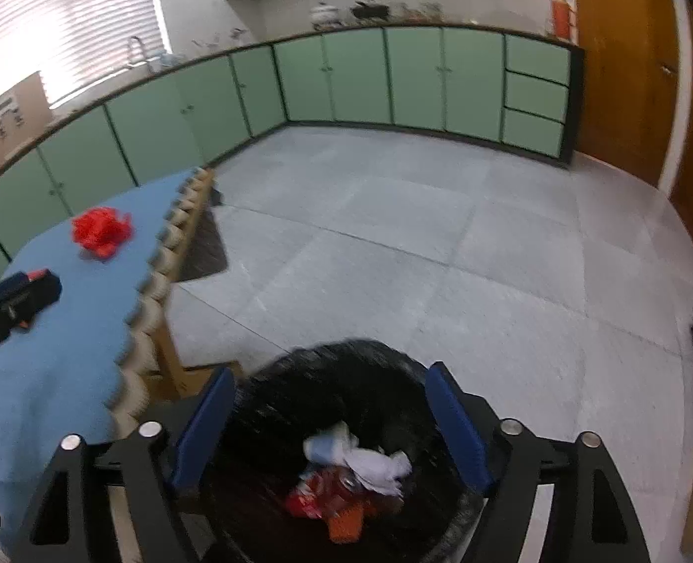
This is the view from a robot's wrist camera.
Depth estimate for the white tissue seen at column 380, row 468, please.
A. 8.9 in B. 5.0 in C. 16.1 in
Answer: C. 16.1 in
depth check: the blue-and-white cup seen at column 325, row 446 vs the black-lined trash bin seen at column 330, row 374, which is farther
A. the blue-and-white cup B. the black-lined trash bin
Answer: A. the blue-and-white cup
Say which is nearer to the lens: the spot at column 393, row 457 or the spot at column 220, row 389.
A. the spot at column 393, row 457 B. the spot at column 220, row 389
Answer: B. the spot at column 220, row 389
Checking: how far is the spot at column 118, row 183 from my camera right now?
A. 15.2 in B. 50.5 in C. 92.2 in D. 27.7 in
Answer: B. 50.5 in
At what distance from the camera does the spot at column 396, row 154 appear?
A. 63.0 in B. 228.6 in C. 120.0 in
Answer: A. 63.0 in
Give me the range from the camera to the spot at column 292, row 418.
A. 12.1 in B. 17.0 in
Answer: B. 17.0 in
